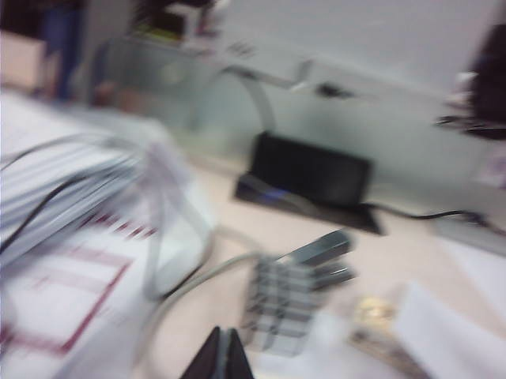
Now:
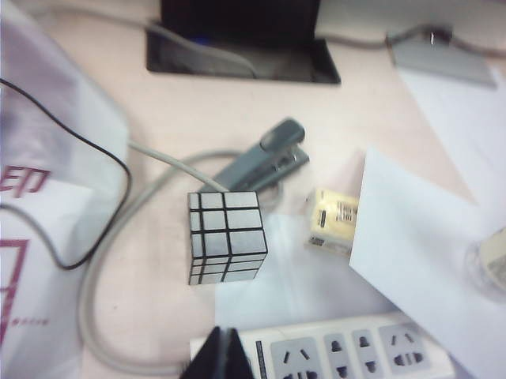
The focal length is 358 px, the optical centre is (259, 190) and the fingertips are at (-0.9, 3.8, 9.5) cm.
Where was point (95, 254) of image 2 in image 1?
[168, 298]
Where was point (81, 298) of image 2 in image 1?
[147, 325]
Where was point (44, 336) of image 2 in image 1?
[114, 337]
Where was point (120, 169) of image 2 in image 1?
[201, 244]
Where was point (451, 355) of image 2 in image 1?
out of view
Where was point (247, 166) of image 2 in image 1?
[303, 256]
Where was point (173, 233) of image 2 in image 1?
[230, 304]
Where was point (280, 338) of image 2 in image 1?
out of view
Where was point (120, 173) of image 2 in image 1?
[201, 247]
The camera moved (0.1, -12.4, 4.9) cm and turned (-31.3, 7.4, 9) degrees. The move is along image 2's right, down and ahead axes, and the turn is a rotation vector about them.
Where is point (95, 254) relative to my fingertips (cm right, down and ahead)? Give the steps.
In image 1: (168, 298)
Lens distortion: small
Without the rotation = (168, 298) rotated by (31.3, -7.4, -9) degrees = (121, 115)
Shift in y = 115 - 254 = -139 px
Pixels from centre = 115 - 190 = -75 px
Depth = (focal length × move down - pixels from centre × move ahead) / shift = (358 × (-12.4) - (-75) × 4.9) / (-139) = (-4439.2 - (-367.5)) / (-139) = -4071.7 / (-139) = 29.3 cm
Right of the camera = (x - centre x) × depth / focal length = (95 - 259) × 29.3 / 358 = -13.4 cm
Down from the camera = (y - centre y) × depth / focal length = (254 - 190) × 29.3 / 358 = 5.2 cm
From the fingertips = (right, down, depth) - fingertips = (-13.4, 5.2, 29.3) - (-0.9, 3.8, 9.5) = (-12.5, 1.4, 19.8) cm
Between the fingers? no
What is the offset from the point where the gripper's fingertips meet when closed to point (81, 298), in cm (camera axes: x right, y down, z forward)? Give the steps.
In image 1: (147, 325)
Lens distortion: small
Without the rotation = (147, 325) rotated by (31.3, -7.4, -9) degrees = (109, 144)
Shift in y = 144 - 298 = -154 px
Pixels from centre = 144 - 190 = -46 px
Depth = (focal length × move down - pixels from centre × move ahead) / shift = (358 × (-12.4) - (-46) × 4.9) / (-154) = (-4439.2 - (-225.4)) / (-154) = -4213.8 / (-154) = 27.4 cm
Right of the camera = (x - centre x) × depth / focal length = (81 - 259) × 27.4 / 358 = -13.6 cm
Down from the camera = (y - centre y) × depth / focal length = (298 - 190) × 27.4 / 358 = 8.3 cm
From the fingertips = (right, down, depth) - fingertips = (-13.6, 8.3, 27.4) - (-0.9, 3.8, 9.5) = (-12.7, 4.5, 17.9) cm
Between the fingers? no
